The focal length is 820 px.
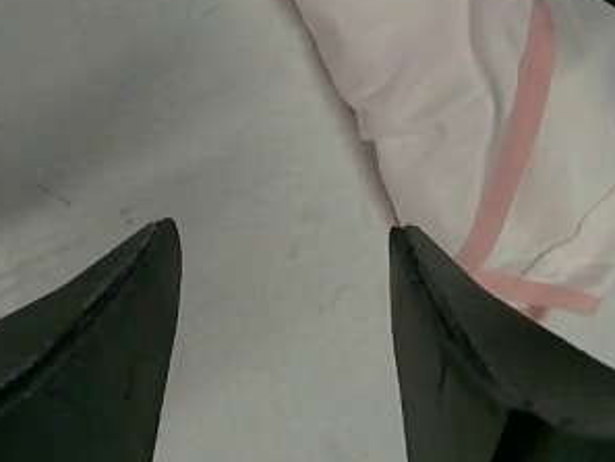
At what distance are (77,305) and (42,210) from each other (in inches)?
4.35

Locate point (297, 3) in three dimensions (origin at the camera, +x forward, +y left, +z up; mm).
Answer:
(225, 3, 64)

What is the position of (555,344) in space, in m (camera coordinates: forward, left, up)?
(0.091, -0.027, -0.012)

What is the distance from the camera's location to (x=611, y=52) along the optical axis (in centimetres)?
31.2

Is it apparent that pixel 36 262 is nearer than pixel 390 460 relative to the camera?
Yes

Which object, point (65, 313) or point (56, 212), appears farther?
point (56, 212)

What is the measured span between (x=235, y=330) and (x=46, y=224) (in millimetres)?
66

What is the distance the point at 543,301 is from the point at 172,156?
161 mm

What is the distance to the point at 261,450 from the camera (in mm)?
259

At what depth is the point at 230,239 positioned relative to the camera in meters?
0.236

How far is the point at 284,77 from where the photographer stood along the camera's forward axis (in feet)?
0.766

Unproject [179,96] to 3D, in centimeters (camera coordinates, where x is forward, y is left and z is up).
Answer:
(21.7, 3.4, 3.6)

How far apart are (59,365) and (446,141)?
0.587ft

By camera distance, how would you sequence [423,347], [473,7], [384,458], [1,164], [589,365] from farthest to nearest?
[384,458] > [473,7] > [1,164] > [423,347] > [589,365]

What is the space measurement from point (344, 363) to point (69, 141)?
11.7 cm

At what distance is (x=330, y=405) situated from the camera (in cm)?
27.1

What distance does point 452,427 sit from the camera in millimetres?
85

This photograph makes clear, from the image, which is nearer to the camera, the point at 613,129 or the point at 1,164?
the point at 1,164

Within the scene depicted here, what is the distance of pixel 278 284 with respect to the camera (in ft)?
0.817

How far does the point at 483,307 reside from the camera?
0.336 ft

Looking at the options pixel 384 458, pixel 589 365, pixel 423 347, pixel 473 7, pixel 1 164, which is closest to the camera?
pixel 589 365

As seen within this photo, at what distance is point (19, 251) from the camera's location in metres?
0.203

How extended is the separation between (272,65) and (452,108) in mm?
55
